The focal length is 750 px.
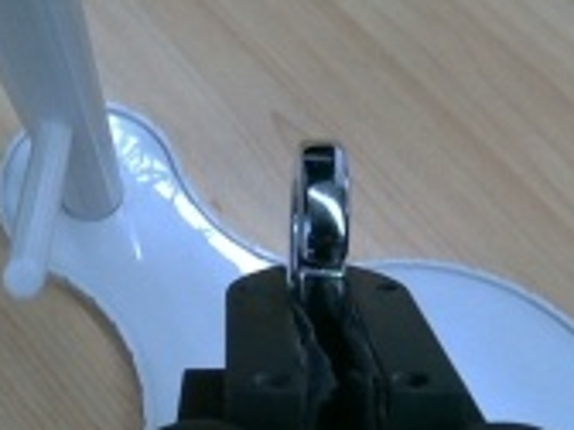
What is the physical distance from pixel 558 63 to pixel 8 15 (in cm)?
21.4

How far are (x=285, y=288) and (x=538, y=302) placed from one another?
151 mm

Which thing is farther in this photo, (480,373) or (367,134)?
(367,134)

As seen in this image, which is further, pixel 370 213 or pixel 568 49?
pixel 568 49

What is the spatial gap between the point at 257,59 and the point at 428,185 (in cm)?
7.4

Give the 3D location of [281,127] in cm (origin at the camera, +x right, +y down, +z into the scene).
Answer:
(-0.2, -3.0, 26.1)

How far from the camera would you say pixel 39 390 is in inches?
8.88

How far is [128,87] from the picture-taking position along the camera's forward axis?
10.19 inches

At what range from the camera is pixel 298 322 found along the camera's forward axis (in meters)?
0.10

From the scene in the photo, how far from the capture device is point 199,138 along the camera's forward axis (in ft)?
0.84

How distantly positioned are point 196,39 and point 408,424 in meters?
0.21

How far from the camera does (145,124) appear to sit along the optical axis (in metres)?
0.24

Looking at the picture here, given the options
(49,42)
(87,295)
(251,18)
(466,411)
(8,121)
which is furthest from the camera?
(251,18)

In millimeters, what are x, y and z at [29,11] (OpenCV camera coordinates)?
(-43, -33, 124)

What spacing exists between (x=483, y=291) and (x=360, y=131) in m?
0.07

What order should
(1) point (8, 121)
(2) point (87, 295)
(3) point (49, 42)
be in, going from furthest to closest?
1. (1) point (8, 121)
2. (2) point (87, 295)
3. (3) point (49, 42)

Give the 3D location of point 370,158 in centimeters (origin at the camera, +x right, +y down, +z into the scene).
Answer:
(2.8, -1.9, 26.2)

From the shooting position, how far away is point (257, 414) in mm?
77

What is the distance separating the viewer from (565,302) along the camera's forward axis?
255mm

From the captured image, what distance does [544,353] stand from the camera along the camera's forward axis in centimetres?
23.7

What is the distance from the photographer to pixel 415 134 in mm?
266

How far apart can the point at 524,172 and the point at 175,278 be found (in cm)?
12.8
